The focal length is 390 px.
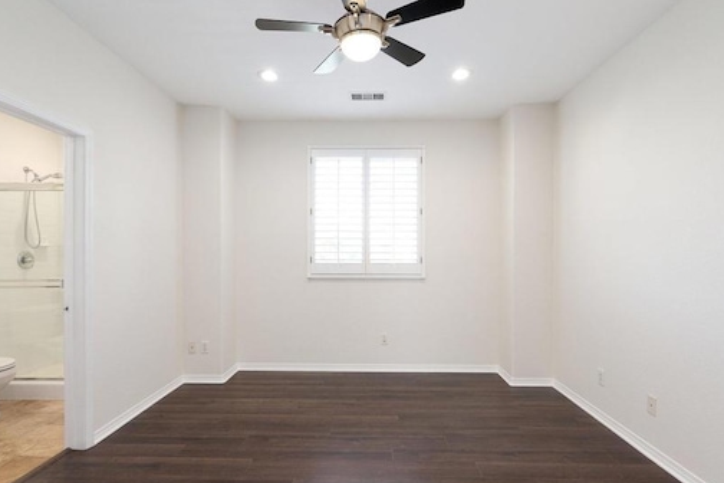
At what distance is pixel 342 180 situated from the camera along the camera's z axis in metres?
4.22

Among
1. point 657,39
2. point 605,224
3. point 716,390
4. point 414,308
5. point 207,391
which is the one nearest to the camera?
point 716,390

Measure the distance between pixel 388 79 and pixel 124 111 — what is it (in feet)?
6.79

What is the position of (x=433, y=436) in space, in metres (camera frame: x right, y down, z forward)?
(0.50, 1.38, 2.68)

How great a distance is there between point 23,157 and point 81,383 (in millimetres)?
2501

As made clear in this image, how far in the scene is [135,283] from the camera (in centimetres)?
305

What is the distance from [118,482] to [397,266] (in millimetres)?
2912

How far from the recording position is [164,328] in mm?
3471

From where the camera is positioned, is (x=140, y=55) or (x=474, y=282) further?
(x=474, y=282)

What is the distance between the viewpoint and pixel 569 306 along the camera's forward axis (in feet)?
11.3

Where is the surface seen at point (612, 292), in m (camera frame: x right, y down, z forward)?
(1.85, 0.38, 2.85)

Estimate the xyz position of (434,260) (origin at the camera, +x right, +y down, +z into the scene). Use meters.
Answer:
(0.78, 0.22, 4.17)

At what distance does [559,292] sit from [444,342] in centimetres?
125

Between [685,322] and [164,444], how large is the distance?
3.31 meters

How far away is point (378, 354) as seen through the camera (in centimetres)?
415

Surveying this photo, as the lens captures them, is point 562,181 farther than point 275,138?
No

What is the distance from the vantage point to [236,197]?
4.23m

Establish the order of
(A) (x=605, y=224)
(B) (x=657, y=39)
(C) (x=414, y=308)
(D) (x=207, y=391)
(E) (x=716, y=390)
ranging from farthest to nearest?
(C) (x=414, y=308) → (D) (x=207, y=391) → (A) (x=605, y=224) → (B) (x=657, y=39) → (E) (x=716, y=390)

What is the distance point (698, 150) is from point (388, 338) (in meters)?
2.98

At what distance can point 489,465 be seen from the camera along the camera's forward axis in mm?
2304

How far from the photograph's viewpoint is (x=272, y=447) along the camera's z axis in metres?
2.50

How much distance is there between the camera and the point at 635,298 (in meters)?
2.60

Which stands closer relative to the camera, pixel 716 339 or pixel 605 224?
pixel 716 339
